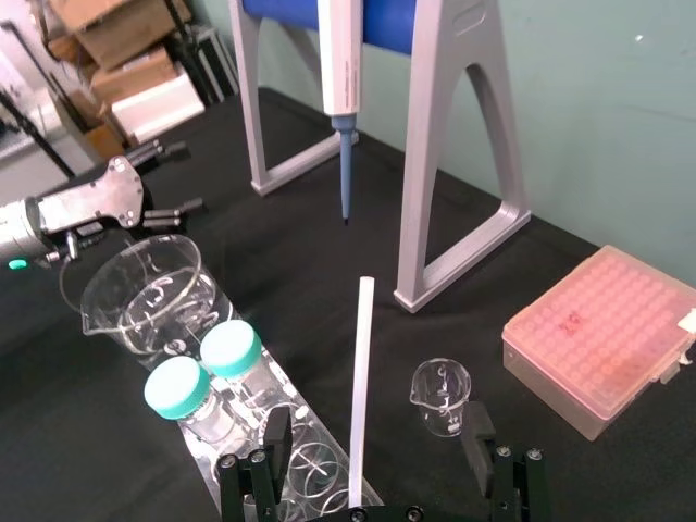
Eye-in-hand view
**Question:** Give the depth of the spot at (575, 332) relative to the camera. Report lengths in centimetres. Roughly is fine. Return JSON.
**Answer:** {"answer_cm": 29}

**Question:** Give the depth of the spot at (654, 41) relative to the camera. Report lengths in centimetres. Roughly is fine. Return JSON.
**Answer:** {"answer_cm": 50}

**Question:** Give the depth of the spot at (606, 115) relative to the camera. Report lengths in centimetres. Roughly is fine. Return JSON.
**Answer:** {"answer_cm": 60}

